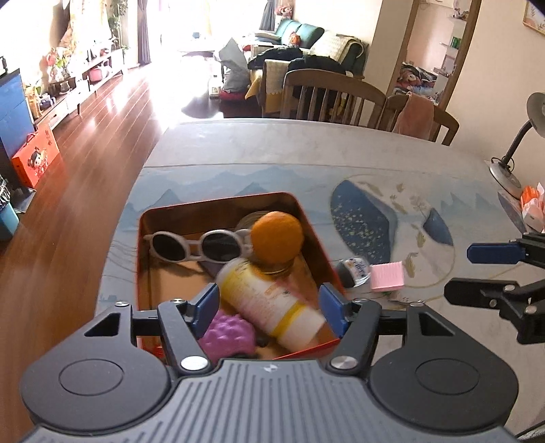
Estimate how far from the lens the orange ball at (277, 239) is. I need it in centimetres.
24.3cm.

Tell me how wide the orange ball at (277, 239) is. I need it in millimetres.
52mm.

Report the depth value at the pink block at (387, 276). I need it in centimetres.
29.1cm.

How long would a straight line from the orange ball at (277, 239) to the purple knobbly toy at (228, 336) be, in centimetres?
10.1cm.

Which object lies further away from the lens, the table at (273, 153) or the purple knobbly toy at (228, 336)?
The table.

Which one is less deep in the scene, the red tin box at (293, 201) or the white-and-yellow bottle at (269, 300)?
The white-and-yellow bottle.

